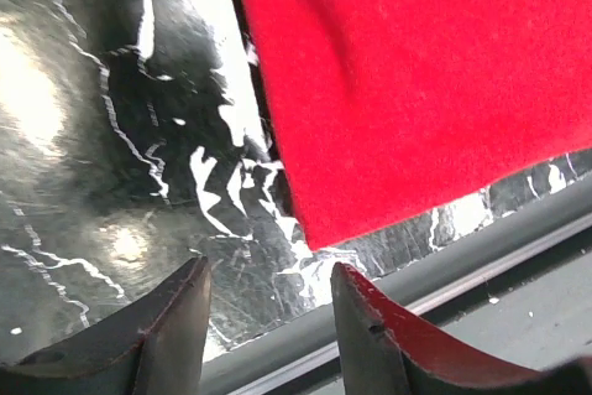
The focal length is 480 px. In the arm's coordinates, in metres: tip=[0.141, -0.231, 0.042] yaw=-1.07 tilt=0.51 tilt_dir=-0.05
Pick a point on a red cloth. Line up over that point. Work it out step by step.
Red cloth: at (444, 50)
Spot straight below the gripper: (248, 230)
Gap right in the picture ≈ 0.065 m
Gap up in the picture ≈ 0.063 m
Picture right, in the arm's axes = (cos(yaw), sin(yaw)) = (cos(-1.07), sin(-1.07)) = (0.480, -0.877)
Picture up, in the arm's axes = (-sin(yaw), cos(yaw)) = (0.877, 0.480)
Move = gap right × picture right + gap up × picture up = 0.065 × (0.480, -0.877) + 0.063 × (0.877, 0.480) = (0.086, -0.027) m
Goal = tip + move = (0.141, -0.231) + (0.086, -0.027) = (0.227, -0.258) m
Length of the move = √(0.086² + (-0.027)²) = 0.090 m
Lined up to begin with (within 0.02 m)? 0.090 ≥ 0.02, so no
